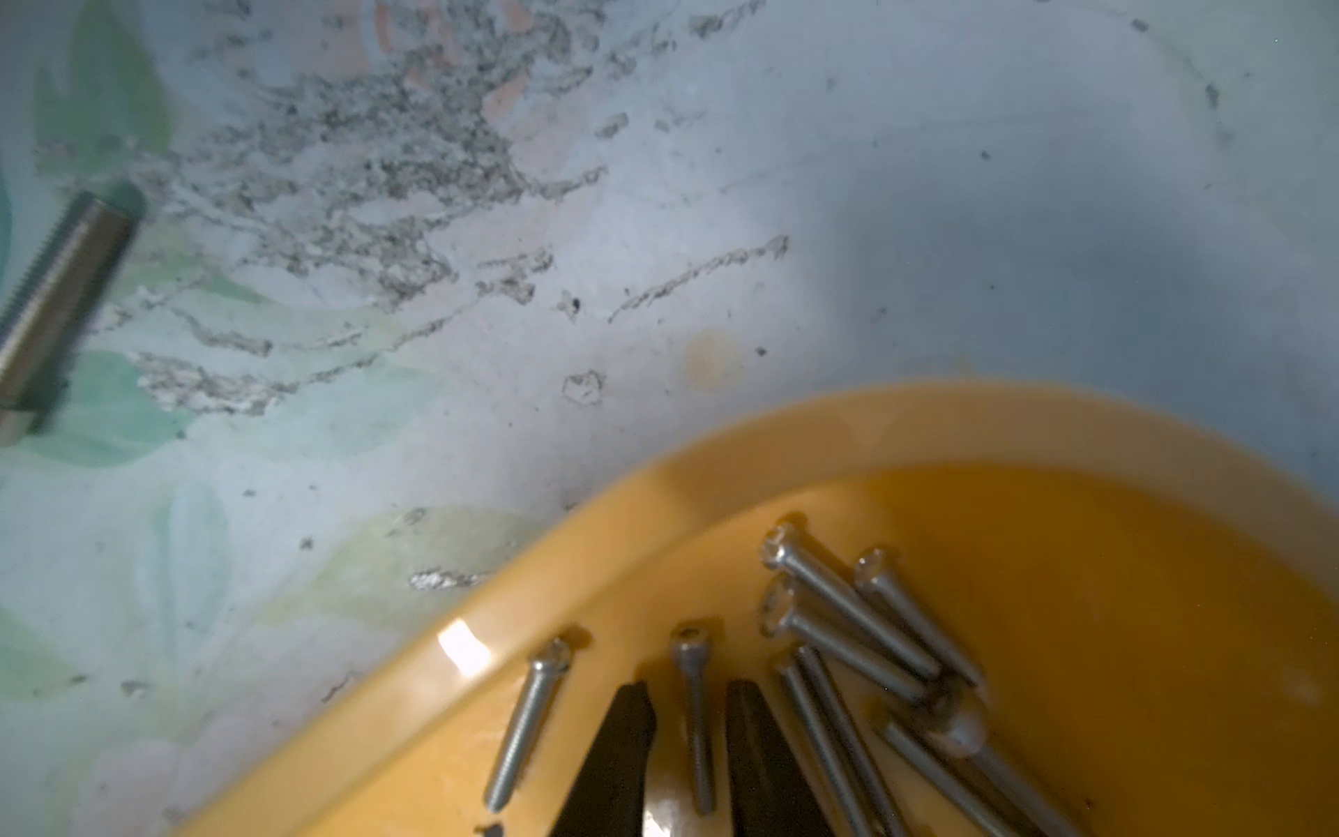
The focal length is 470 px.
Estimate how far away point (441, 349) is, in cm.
9.7
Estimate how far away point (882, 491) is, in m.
0.098
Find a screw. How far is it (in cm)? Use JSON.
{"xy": [788, 556], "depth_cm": 9.3}
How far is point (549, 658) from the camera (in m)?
0.093
